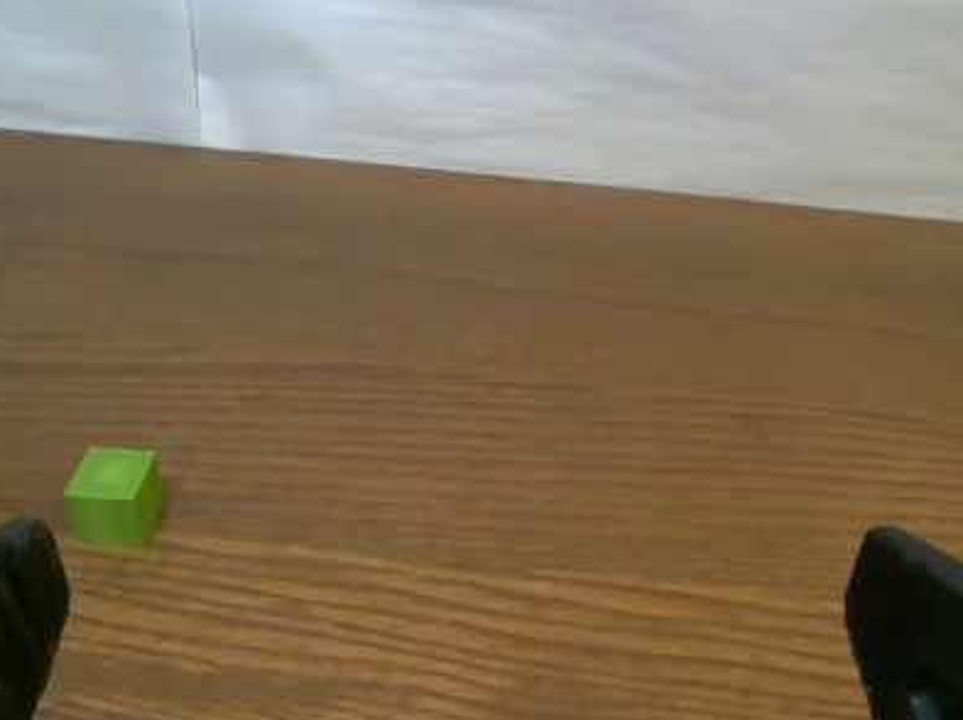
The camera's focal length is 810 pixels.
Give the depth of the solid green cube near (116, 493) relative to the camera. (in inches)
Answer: 11.7 in
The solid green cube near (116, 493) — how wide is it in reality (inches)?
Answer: 1.3 in
